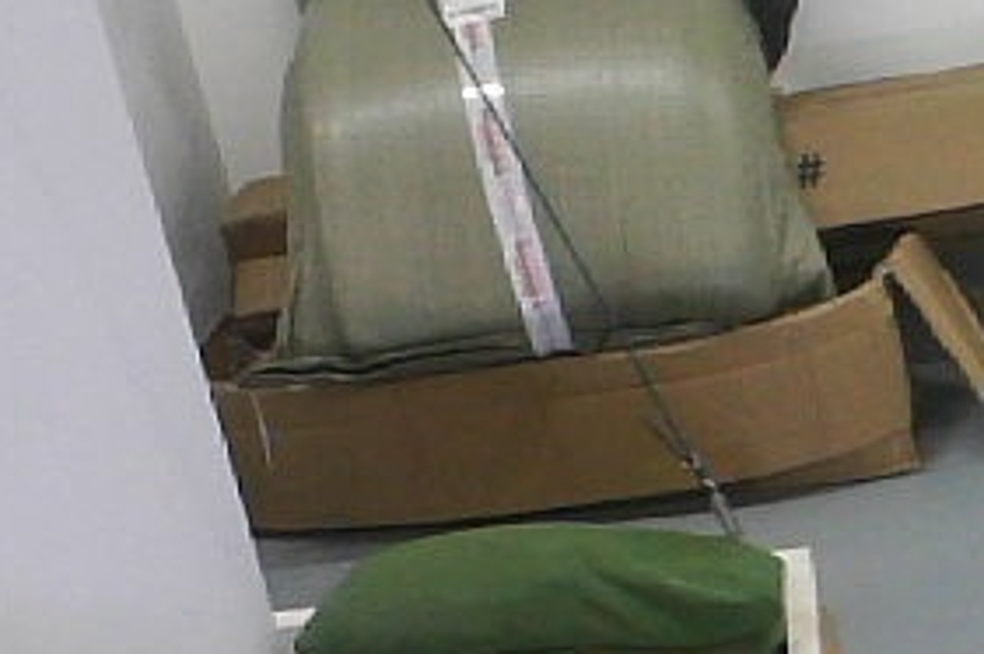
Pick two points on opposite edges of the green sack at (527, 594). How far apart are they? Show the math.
Actual size ≈ 44.9 cm
Edge pixels: (312, 617), (779, 568)
Size in pixels = √((779 - 312)² + (617 - 568)²) = 470 px
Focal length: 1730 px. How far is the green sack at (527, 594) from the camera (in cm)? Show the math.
Depth = focal length · actual size / size in pixels = 1730 · 44.9 / 470 = 165.3 cm
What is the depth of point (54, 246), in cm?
134.0
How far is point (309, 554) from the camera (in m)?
2.171
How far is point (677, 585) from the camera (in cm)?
161.4
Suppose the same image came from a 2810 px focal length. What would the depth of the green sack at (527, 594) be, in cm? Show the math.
Depth = focal length · actual size / size in pixels = 2810 · 44.9 / 470 = 268.4 cm
